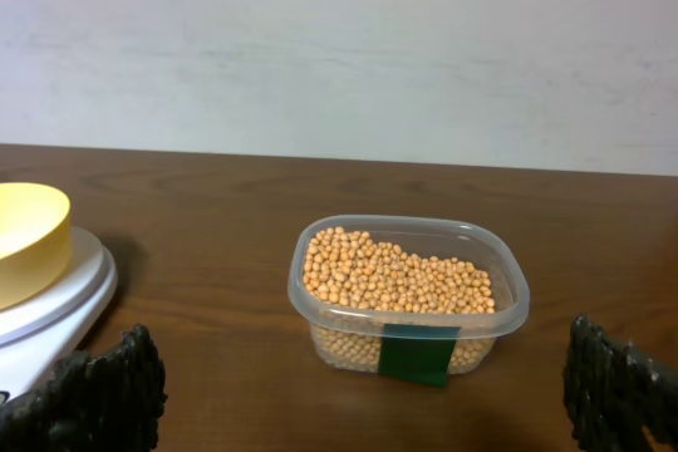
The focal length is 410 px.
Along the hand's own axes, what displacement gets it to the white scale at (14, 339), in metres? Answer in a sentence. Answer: In the end effector's own frame, reaching the white scale at (14, 339) takes a move of 0.225 m left, 0.108 m down and 0.136 m forward.
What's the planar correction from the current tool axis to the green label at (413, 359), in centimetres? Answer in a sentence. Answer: The in-plane displacement from the gripper axis to the green label at (413, 359) amounts to 3.8 cm right and 12.4 cm down.
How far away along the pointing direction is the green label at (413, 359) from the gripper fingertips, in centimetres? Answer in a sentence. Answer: The forward distance from the fingertips along the gripper's pointing direction to the green label at (413, 359) is 13.8 cm.
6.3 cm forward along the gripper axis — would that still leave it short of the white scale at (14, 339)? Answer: yes
